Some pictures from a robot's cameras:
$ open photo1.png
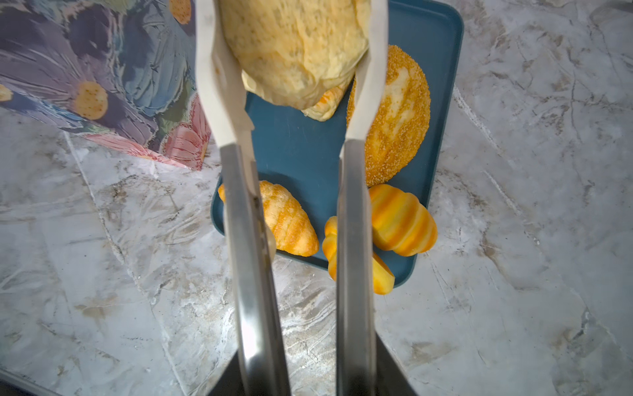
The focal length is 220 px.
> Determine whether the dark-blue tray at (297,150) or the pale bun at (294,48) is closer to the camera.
pale bun
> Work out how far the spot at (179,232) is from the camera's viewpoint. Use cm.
30.3
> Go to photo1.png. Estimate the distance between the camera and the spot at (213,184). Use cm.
30.9
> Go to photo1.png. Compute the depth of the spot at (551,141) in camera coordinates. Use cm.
30.2
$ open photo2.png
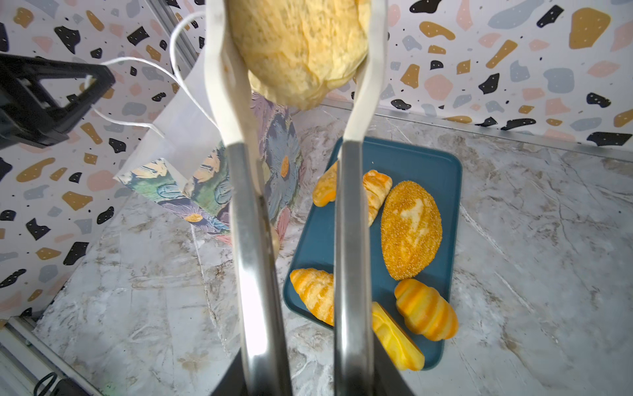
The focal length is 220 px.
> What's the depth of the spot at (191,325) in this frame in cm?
41.8
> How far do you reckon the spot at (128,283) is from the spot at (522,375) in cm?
71.6
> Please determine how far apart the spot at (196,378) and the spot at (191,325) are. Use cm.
8.0
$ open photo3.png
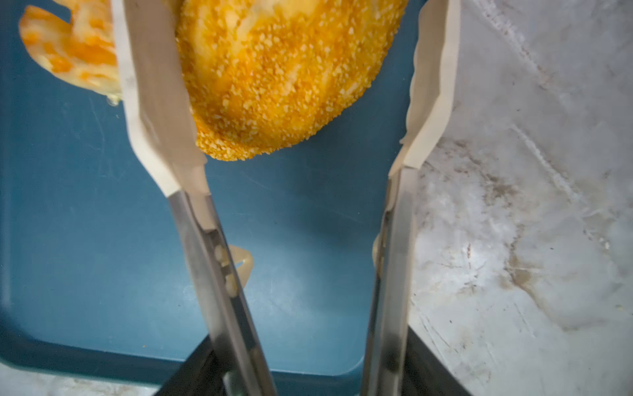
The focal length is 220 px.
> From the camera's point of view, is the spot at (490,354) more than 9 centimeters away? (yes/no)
yes
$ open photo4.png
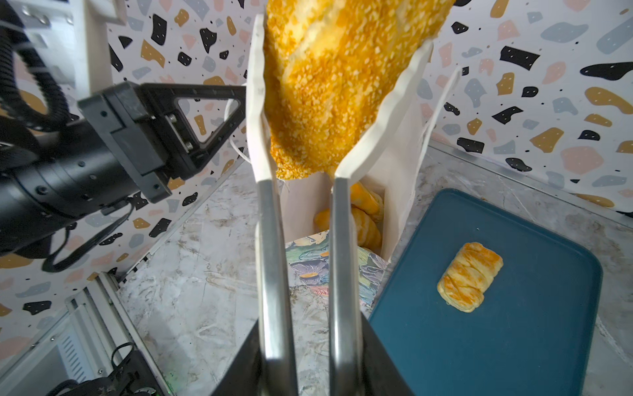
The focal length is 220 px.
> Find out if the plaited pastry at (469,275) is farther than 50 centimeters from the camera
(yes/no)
no
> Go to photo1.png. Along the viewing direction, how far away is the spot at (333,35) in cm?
8.4
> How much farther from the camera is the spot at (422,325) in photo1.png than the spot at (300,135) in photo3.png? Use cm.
17.6
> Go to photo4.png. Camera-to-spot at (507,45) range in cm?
37.3
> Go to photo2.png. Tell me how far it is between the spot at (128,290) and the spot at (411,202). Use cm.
59.4
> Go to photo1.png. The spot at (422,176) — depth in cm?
29.7
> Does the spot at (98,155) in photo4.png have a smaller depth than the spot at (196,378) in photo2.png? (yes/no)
yes
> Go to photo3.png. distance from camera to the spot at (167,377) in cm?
14.9
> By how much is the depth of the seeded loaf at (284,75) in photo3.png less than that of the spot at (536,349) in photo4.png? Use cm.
25.1
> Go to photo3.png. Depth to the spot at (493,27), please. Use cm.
14.5
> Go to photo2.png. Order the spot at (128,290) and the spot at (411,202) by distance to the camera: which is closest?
spot at (411,202)
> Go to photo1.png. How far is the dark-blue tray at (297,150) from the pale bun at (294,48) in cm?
21.9
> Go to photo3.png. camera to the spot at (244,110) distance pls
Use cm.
9.1
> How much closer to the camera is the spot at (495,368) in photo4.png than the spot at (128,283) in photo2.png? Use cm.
13.9
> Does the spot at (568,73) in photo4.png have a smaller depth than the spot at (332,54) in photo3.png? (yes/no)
no
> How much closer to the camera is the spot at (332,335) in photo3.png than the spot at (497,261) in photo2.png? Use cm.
22.8
